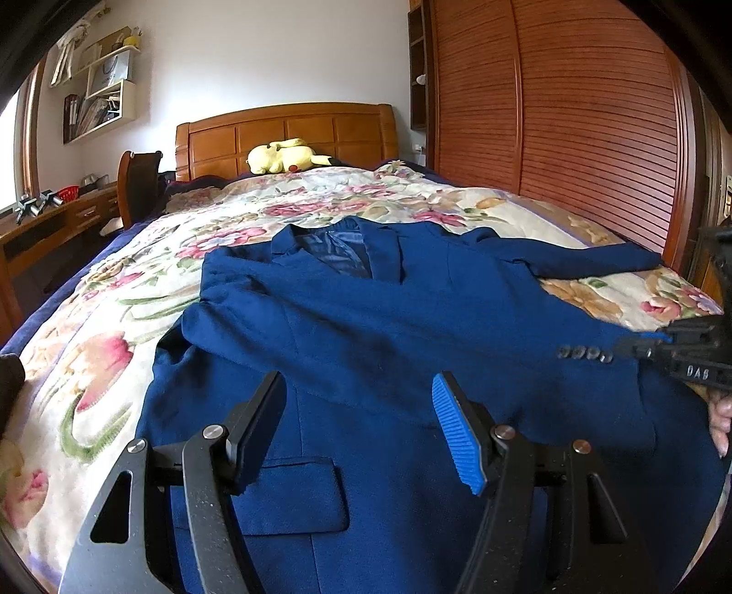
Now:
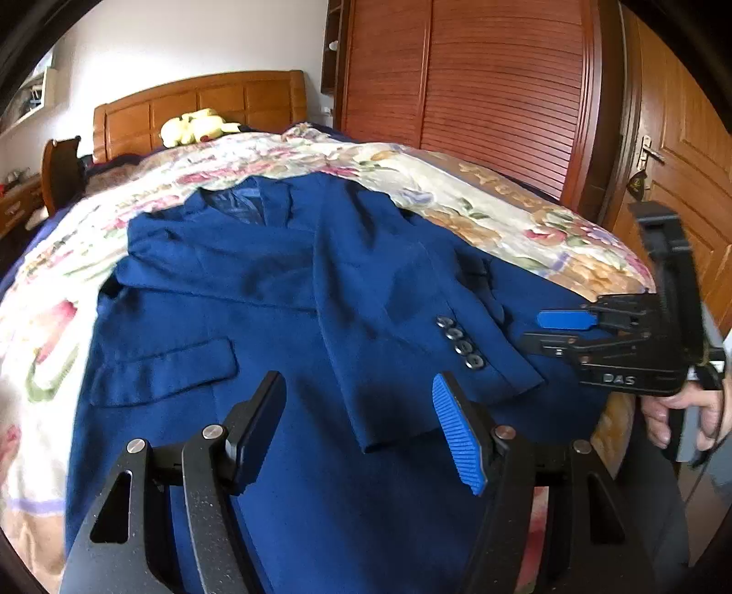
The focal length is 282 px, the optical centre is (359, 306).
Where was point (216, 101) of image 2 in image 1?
[305, 131]
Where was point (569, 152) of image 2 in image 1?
[671, 203]
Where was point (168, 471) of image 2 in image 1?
on the gripper
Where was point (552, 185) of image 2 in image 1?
[655, 241]
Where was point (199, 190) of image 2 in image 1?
[290, 226]
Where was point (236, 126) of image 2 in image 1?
[326, 158]
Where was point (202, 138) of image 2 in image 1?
[291, 168]
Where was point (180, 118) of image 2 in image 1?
[267, 145]
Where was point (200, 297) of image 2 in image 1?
[291, 387]
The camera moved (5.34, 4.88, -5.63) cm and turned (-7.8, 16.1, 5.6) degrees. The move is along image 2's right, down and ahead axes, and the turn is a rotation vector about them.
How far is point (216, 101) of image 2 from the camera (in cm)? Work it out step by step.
Same point in image 1: (305, 131)
Lens distortion: too large to triangulate
Estimated depth ≈ 117.3 cm
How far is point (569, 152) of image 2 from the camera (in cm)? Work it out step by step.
Same point in image 1: (671, 203)
Lens distortion: too large to triangulate
Estimated depth ≈ 55.8 cm
